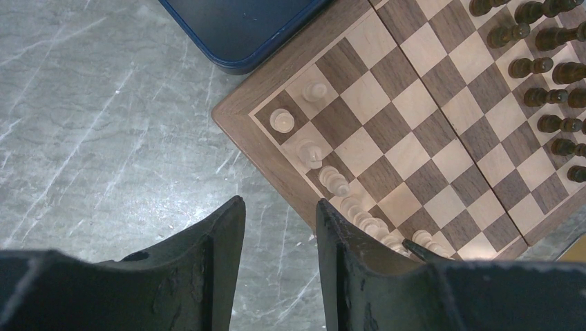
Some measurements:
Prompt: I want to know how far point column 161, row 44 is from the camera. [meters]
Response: 0.227

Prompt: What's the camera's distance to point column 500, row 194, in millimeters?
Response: 268

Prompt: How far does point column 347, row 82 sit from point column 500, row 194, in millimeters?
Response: 176

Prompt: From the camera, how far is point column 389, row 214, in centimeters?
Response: 25.7

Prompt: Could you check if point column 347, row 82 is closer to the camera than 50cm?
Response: Yes.

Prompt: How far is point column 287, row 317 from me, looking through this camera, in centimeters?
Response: 29.5

